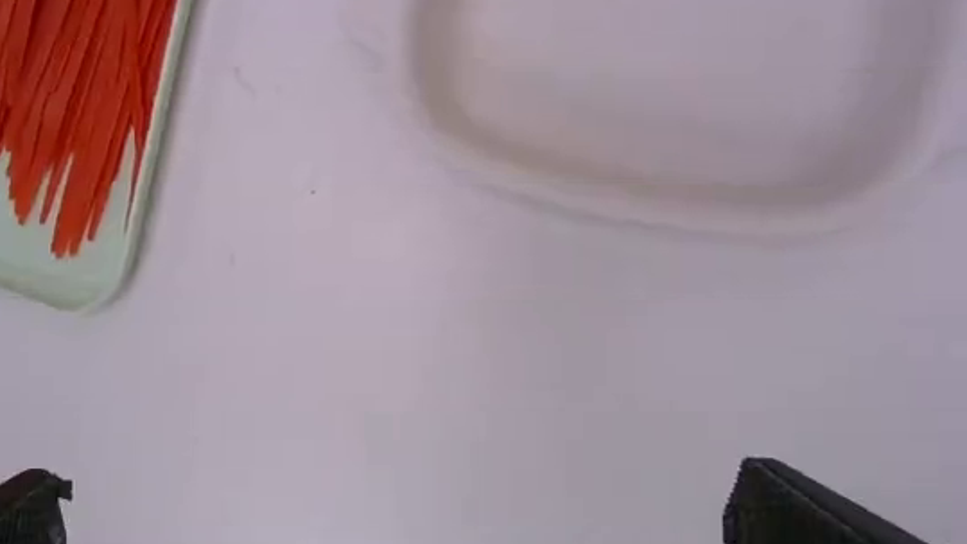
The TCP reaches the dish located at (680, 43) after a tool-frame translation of 0.114 meters right, 0.023 meters up and 0.222 meters forward.
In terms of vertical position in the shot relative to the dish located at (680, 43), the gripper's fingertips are further down.
